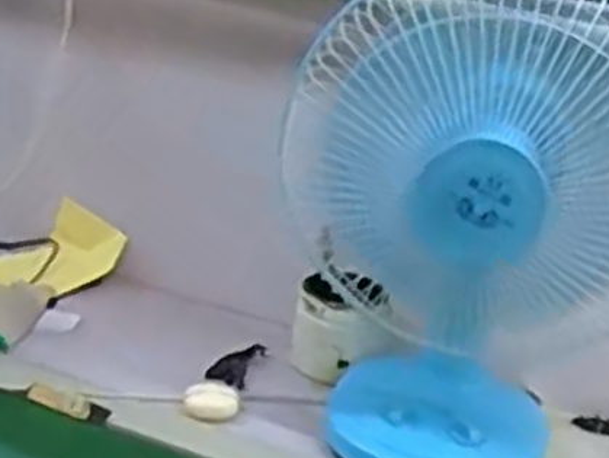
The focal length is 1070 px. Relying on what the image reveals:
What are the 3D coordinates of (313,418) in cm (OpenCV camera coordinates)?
(0.8, 18.0, 101.2)

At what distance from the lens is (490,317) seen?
35.93 inches

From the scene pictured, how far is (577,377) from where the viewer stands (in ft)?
3.515

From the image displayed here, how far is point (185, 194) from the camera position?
1.506 metres

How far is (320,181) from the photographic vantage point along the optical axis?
90.9 cm

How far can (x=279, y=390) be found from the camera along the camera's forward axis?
105.8cm

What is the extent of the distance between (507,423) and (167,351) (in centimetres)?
35.9

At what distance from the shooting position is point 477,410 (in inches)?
39.84

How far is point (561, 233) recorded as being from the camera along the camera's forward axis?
81.3 cm

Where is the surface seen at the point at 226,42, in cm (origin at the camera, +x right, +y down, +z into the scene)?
(-9.5, -22.5, 130.4)

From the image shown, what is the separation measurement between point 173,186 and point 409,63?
0.734m

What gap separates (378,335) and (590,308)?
0.254 metres

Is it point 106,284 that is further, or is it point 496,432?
point 106,284

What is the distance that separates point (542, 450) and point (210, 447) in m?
0.311

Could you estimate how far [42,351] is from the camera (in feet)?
3.572

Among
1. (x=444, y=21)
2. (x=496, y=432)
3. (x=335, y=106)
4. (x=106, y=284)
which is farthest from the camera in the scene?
(x=106, y=284)

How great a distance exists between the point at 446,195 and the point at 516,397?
0.359m

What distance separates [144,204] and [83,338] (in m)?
0.507

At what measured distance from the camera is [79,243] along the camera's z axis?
1260mm

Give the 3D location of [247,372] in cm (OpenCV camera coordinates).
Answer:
(-5.8, 14.7, 108.2)

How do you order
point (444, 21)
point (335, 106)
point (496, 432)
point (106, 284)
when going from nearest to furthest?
point (444, 21) < point (335, 106) < point (496, 432) < point (106, 284)

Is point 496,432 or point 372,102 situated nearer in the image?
point 372,102

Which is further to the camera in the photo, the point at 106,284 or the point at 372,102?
the point at 106,284
